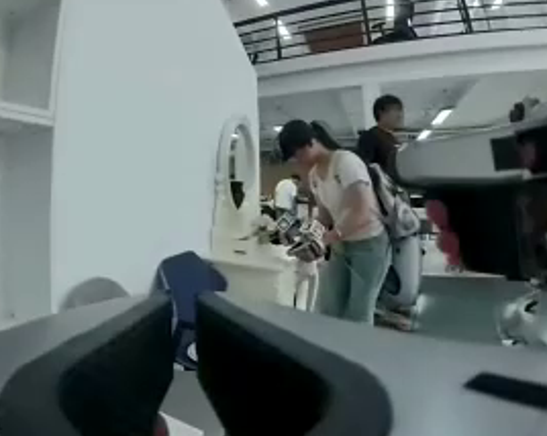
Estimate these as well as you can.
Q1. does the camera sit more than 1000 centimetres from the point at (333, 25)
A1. No

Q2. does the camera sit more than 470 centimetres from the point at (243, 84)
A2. No

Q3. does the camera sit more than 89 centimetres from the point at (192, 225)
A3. Yes

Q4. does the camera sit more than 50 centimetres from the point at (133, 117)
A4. Yes

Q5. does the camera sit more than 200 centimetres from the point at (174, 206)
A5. No

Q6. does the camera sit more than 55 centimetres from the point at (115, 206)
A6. Yes

